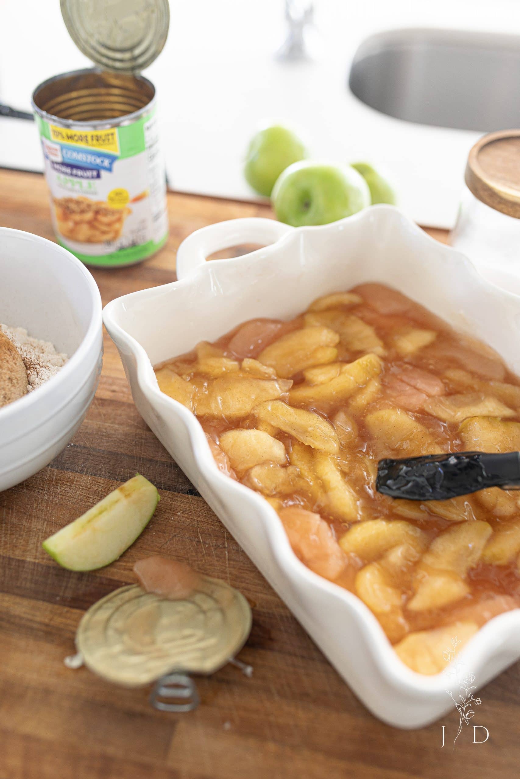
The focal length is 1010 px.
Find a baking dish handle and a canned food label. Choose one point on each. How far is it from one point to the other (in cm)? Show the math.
Baking dish handle: at (224, 240), depth ≈ 76.1 cm
Canned food label: at (106, 190), depth ≈ 80.2 cm
Difference across the image ≈ 10.6 cm
Depth difference = 80.2 − 76.1 = 4.1 cm
Distance = √(difference across the image² + depth difference²) = √(10.6² + 4.1²) = 11.4 cm
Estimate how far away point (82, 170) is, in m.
0.790
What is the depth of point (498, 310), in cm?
73.9
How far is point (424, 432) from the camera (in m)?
0.672
